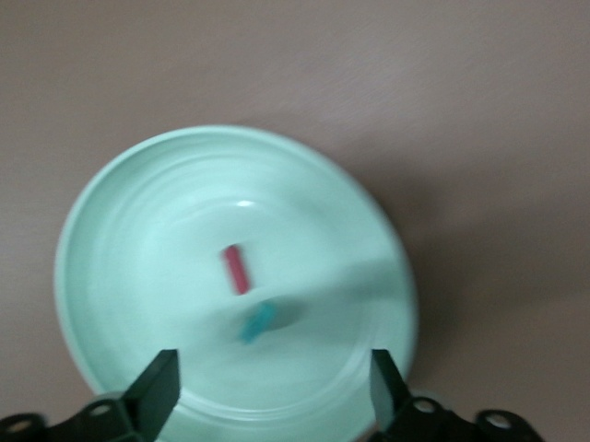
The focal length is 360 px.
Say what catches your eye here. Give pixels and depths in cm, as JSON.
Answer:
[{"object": "green plate", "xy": [138, 212], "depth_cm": 20.4}]

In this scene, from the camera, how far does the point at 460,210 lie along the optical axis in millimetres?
184

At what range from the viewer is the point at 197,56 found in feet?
0.619

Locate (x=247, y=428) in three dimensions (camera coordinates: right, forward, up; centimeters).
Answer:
(-3.1, 21.7, -12.5)

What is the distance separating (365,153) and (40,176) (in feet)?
0.647

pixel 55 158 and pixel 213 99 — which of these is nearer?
pixel 213 99

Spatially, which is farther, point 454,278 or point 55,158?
point 55,158

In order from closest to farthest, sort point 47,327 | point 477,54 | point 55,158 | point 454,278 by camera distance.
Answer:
point 477,54 < point 454,278 < point 55,158 < point 47,327

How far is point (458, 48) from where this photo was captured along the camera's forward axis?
0.169 metres

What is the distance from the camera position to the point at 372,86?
0.585 ft

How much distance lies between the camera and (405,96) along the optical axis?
0.177 m

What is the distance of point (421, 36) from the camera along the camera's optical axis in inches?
6.71

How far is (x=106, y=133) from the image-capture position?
0.206 meters

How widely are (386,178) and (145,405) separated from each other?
0.146m

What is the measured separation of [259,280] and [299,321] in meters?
0.033

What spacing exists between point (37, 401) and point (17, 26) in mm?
248

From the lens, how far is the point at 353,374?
20.0 centimetres

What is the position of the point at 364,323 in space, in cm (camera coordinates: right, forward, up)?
(3.6, 19.4, -5.4)
